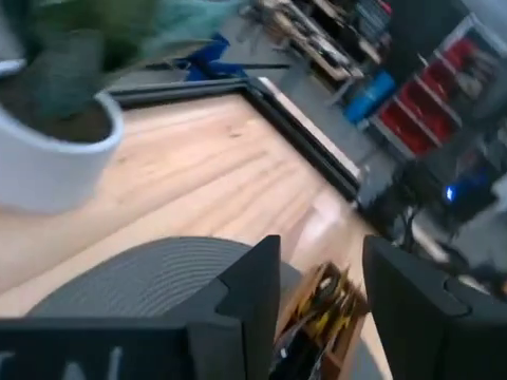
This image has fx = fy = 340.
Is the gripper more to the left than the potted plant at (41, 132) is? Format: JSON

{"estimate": false}

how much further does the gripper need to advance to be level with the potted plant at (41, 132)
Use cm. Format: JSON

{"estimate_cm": 13.5}

